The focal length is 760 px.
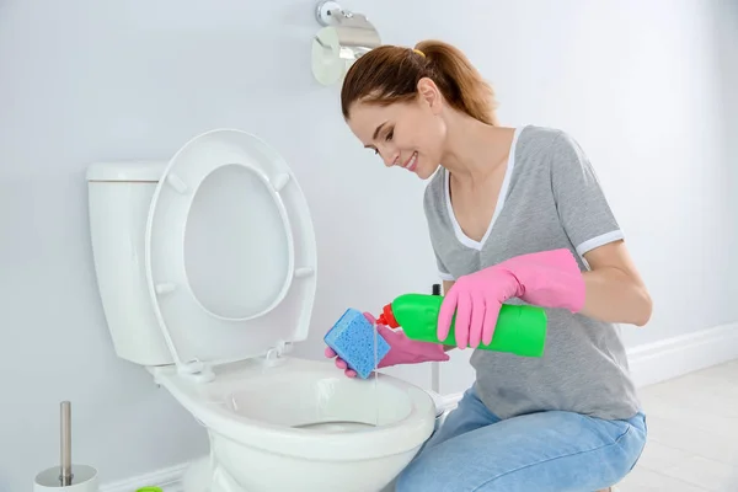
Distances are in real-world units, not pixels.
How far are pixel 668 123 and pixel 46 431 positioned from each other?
2188 mm

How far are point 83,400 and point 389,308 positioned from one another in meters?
0.63

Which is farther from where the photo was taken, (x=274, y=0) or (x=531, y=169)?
(x=274, y=0)

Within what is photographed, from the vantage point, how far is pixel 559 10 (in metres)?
2.24

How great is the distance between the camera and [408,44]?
1.91 m

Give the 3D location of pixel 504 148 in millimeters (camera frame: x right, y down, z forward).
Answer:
(223, -161, 1256)

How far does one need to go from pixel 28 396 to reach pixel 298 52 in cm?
90

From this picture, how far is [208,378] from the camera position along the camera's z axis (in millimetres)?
1328

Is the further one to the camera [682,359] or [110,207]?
[682,359]

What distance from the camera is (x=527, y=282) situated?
1.01m

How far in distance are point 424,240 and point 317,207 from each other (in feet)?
1.18

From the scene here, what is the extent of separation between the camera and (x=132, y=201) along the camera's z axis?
134cm

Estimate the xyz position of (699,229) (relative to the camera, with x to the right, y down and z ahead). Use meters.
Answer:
(1.21, -0.06, 2.80)

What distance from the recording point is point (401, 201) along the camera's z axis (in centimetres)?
193

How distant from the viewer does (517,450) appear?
3.59ft

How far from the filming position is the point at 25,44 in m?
1.36

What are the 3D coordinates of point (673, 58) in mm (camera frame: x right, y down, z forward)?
(1053, -649, 2645)

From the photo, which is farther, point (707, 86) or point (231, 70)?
point (707, 86)

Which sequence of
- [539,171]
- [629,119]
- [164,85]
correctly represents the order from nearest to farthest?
[539,171], [164,85], [629,119]

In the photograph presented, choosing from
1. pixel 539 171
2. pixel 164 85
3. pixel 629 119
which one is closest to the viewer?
pixel 539 171

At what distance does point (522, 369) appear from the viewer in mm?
1240

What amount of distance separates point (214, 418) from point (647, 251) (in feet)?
6.21

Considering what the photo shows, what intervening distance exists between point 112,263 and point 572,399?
0.82m
